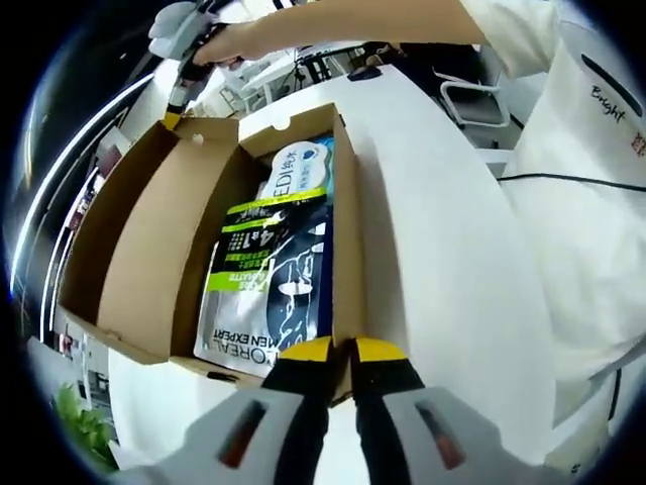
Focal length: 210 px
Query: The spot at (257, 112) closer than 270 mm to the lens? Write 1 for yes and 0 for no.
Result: 0
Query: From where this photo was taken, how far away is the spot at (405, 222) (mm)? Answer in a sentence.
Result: The image puts the spot at (405, 222) at a depth of 215 mm.
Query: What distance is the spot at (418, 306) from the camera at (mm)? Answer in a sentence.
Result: The distance from the camera to the spot at (418, 306) is 171 mm.
